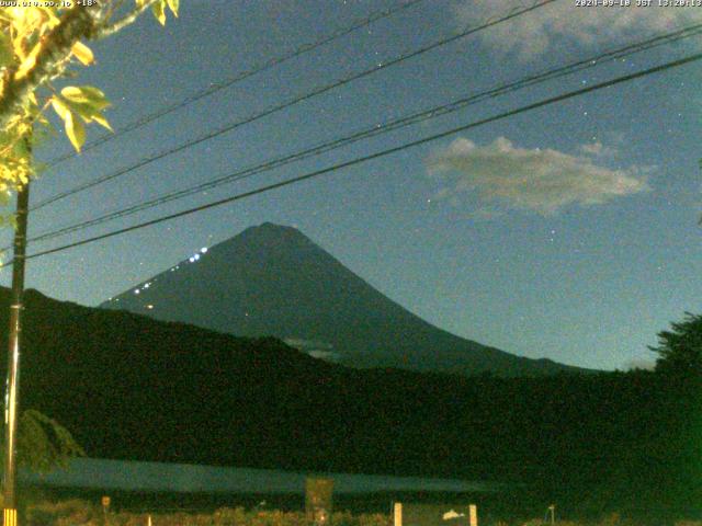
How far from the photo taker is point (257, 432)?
48.3m

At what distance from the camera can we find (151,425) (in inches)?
1954

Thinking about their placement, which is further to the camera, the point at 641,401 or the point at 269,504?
the point at 641,401

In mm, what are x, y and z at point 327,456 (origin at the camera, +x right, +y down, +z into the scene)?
(-1092, 8967, 44875)

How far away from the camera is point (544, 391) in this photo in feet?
143

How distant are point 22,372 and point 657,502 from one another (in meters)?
34.3

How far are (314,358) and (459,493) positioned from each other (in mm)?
26563

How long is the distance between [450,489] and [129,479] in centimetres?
1223

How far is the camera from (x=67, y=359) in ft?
180

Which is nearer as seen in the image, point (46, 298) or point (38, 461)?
point (38, 461)

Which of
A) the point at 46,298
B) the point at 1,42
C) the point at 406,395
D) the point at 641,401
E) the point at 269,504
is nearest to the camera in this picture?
the point at 1,42

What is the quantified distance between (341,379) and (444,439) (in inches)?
305

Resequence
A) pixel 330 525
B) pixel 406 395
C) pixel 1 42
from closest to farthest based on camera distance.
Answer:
pixel 1 42, pixel 330 525, pixel 406 395

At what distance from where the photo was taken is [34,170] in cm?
730

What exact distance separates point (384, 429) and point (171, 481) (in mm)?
14279

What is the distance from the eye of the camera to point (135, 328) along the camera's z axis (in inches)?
2259

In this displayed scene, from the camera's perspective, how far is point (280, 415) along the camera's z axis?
4947 cm

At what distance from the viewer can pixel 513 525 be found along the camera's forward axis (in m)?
15.8

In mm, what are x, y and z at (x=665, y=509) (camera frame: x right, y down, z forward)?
(7602, 5957, 23438)

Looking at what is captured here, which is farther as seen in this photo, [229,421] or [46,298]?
[46,298]

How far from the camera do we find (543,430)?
140ft

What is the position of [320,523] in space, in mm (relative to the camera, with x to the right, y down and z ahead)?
(-482, 4159, 15469)

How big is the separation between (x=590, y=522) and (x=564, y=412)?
26161 millimetres
